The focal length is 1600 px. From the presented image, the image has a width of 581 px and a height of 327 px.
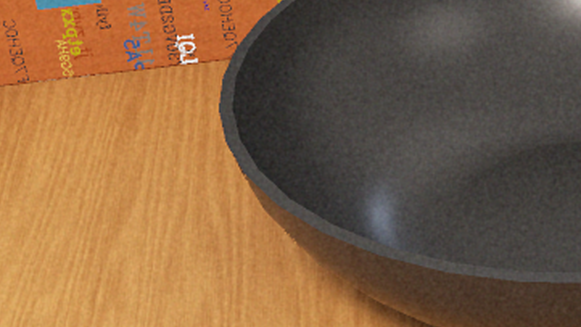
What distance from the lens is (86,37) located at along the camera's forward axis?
1.508 feet

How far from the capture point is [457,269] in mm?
292

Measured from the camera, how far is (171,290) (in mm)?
375

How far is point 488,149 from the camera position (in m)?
0.400

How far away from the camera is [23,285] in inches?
15.13

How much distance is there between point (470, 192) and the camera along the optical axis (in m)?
0.386
